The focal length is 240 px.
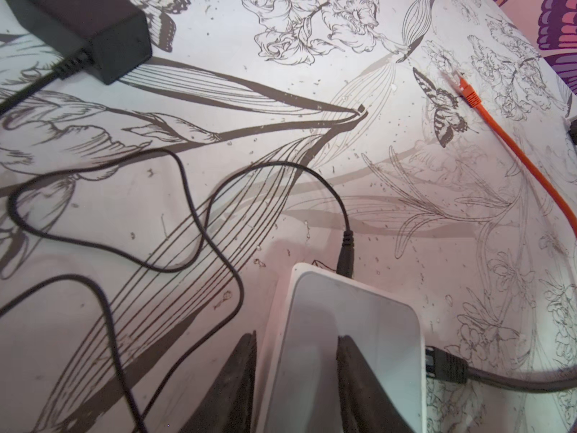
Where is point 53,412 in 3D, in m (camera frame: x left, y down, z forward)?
(0.078, 0.061, 0.085)

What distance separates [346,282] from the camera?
0.109 metres

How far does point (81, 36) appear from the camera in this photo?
0.365 ft

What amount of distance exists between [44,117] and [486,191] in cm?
30.2

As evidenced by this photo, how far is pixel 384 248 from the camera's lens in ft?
0.494

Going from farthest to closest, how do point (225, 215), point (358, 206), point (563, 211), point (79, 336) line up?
point (563, 211) → point (358, 206) → point (225, 215) → point (79, 336)

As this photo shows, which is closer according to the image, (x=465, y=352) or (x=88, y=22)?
(x=88, y=22)

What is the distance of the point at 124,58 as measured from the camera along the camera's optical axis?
5.15 inches

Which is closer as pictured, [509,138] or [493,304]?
[493,304]

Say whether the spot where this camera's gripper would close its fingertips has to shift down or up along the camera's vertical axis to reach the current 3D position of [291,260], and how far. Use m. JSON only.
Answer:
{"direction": "up", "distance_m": 0.028}

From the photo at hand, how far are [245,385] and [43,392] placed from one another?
0.070 metres

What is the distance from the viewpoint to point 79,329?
3.72 inches

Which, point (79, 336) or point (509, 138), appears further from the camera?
point (509, 138)

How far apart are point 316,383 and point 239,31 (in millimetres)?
212

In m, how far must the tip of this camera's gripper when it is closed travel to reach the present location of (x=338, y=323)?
0.020

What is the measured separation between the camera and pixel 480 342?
148 mm

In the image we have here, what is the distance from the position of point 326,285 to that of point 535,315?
17.9 cm

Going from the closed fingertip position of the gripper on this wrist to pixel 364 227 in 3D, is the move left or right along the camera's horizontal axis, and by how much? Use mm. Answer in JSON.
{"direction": "right", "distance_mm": 45}

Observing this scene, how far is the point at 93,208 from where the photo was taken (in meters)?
0.110

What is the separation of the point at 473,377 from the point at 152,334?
0.167m

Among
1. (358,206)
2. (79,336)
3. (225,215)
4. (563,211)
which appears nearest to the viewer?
(79,336)

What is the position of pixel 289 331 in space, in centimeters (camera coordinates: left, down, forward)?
(0.0, 4.0, 9.2)

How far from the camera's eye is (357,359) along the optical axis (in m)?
0.078

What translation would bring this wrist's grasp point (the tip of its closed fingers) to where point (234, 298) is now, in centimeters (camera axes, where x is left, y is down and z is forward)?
(2.7, -1.4, 1.9)

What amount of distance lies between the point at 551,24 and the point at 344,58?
50.0 centimetres

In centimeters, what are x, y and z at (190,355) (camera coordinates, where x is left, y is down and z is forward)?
(4.0, 5.3, 10.2)

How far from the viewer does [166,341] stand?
0.101m
